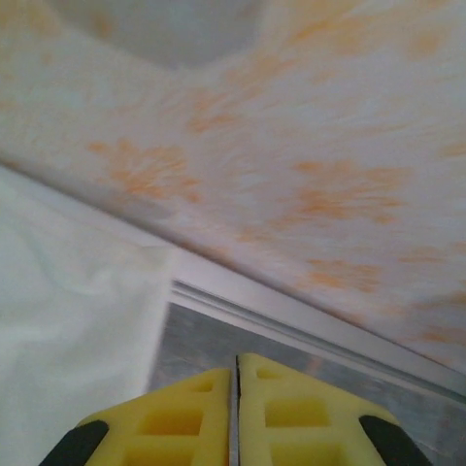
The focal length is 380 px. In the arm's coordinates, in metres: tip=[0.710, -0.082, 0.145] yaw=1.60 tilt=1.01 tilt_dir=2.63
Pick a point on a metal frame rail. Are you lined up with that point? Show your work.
Metal frame rail: at (331, 325)
Where the gripper would land if lowered straight down: (83, 377)
Offset right in the image ≈ 0.187 m
Offset up in the image ≈ 0.038 m
Image right, in the arm's axes = (cos(yaw), sin(yaw)) = (cos(1.60), sin(1.60)) = (-0.029, 1.000)
Image up, in the arm's axes = (-sin(yaw), cos(yaw)) = (-1.000, -0.029)
Move = offset right * image right + offset up * image up = 0.187 * (-0.029, 1.000) + 0.038 * (-1.000, -0.029) = (-0.043, 0.186) m
Target = tip + move = (0.710, -0.082) + (-0.043, 0.186) = (0.667, 0.104) m
Distance to move = sqrt((-0.043)^2 + 0.186^2) = 0.191 m
Lined up (within 0.02 m)? 0.191 >= 0.02, so no
